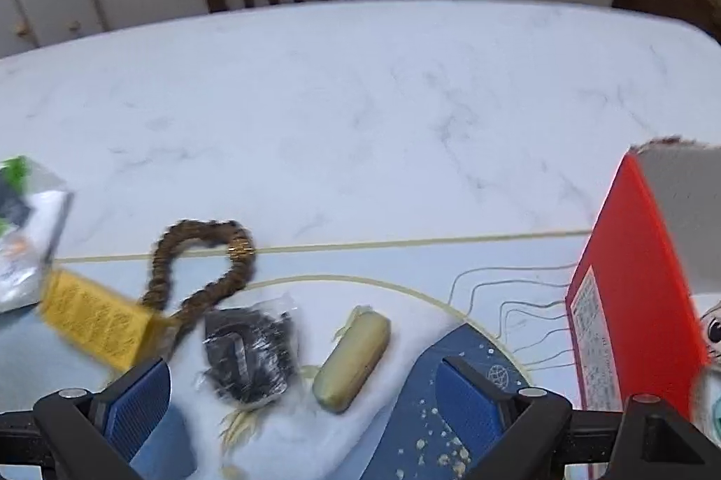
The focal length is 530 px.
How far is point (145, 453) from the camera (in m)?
0.237
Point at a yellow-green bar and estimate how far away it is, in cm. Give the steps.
Position in the image: (354, 354)
Edge pixels: (322, 406), (382, 315)
Size in pixels = sqrt((382 - 322)^2 + (406 - 315)^2) = 109 px
Real size: about 5.1 cm
Distance = focal length * real size / size in pixels = 530 * 5.1 / 109 = 24.8 cm
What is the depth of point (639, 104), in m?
0.344
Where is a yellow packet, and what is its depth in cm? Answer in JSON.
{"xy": [99, 323], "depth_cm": 24.9}
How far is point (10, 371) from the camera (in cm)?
27.4
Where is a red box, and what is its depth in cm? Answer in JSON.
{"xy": [638, 291], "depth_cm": 16.7}
